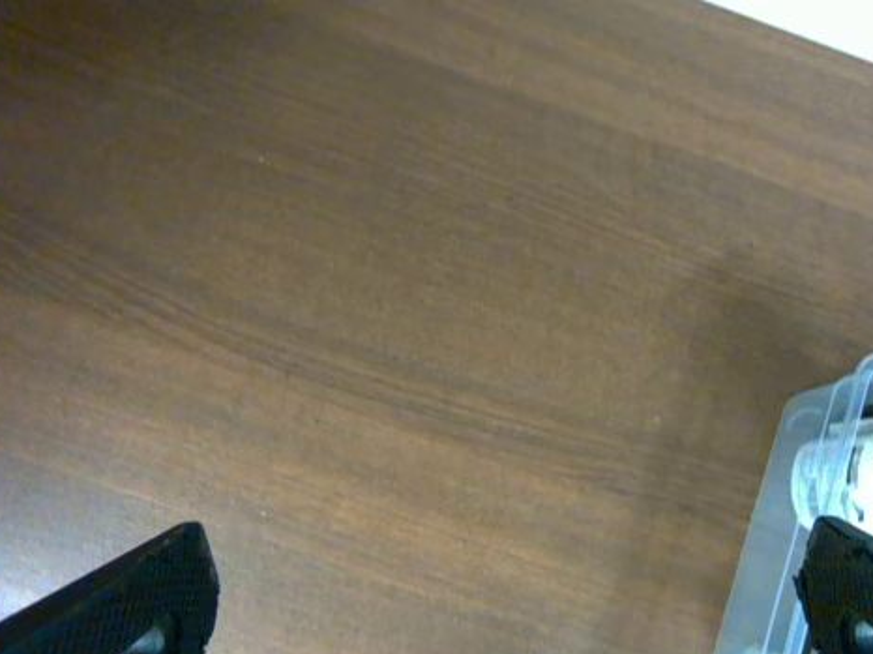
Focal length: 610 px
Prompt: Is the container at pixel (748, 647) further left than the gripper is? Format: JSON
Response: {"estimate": false}

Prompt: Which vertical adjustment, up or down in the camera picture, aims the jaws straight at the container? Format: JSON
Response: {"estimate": "down"}

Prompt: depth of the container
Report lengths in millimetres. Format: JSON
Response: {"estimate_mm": 408}

